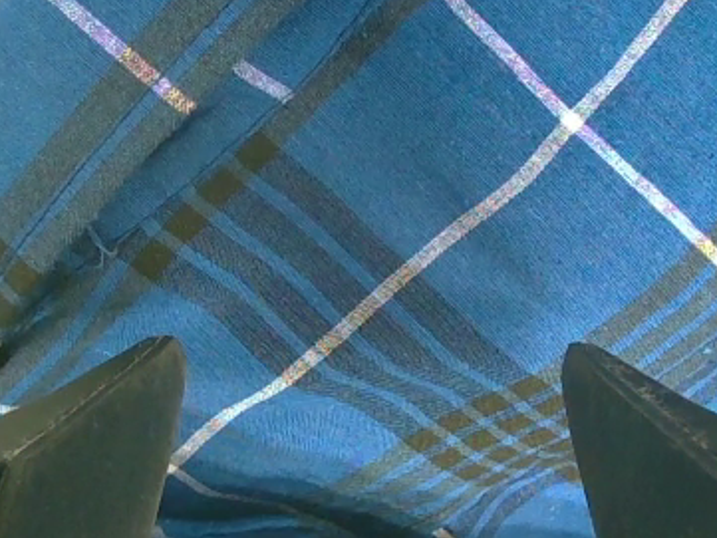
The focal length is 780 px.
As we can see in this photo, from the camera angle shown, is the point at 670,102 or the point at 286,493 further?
the point at 286,493

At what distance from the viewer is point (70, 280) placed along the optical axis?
0.153 m

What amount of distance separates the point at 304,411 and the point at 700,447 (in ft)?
0.340

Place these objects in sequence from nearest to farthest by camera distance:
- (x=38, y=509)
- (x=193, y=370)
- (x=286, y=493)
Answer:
(x=38, y=509) < (x=193, y=370) < (x=286, y=493)

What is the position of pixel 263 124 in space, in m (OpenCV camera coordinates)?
(-0.017, -0.027, 0.144)

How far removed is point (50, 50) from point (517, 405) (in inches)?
4.69

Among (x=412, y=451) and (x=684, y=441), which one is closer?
(x=684, y=441)

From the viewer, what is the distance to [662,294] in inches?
6.35

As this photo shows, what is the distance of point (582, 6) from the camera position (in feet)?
0.465

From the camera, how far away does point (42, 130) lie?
0.416 feet

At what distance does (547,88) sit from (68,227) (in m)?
0.091

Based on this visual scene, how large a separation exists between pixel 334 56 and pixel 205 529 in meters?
0.122

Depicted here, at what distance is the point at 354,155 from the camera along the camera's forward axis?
0.148m

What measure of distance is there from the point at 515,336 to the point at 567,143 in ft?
0.138

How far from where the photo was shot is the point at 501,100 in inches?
5.75

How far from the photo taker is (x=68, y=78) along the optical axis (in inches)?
4.81

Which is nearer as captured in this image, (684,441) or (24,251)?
(684,441)

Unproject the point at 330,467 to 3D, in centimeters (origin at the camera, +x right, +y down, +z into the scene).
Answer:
(-0.7, 4.9, 19.3)

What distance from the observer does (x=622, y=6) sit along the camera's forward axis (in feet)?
0.472

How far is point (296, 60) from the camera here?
0.442 feet

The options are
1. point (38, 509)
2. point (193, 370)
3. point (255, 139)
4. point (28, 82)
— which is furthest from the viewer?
point (193, 370)

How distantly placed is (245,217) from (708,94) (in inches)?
3.74

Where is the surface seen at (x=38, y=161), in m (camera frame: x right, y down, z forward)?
(-0.053, -0.018, 0.129)
